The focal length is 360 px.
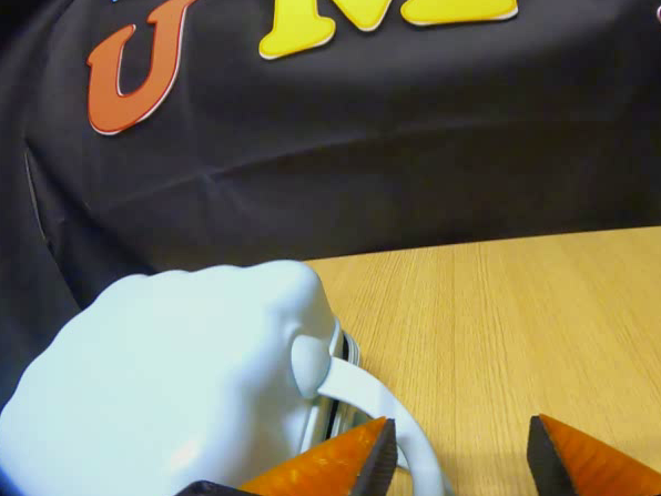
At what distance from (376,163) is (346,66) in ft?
0.526

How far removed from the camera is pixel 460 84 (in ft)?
1.264

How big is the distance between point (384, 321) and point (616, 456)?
284mm

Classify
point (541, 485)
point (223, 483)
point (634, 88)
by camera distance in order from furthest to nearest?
point (634, 88)
point (223, 483)
point (541, 485)

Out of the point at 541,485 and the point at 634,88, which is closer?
the point at 541,485

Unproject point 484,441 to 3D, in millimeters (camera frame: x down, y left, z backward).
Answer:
(144, -89, -183)

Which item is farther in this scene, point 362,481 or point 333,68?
point 333,68

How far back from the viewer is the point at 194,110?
19.87 inches

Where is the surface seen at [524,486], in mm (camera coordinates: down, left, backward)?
(161, -97, -140)

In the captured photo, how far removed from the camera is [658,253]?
0.972ft

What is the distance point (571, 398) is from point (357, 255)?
1.227ft

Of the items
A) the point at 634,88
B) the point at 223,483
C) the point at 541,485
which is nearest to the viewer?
the point at 541,485

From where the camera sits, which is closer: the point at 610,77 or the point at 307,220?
the point at 610,77

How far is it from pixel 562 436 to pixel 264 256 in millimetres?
533

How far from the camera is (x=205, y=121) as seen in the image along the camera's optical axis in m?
0.507

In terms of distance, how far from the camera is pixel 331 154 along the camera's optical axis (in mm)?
477

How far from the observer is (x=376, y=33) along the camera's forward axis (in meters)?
0.386

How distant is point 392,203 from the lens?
1.597 ft

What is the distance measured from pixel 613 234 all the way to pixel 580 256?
98 mm

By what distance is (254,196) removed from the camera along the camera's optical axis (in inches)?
21.22

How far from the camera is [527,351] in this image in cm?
24.4

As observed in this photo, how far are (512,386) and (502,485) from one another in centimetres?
9.2

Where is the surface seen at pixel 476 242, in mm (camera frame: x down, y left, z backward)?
(-11, -208, -480)
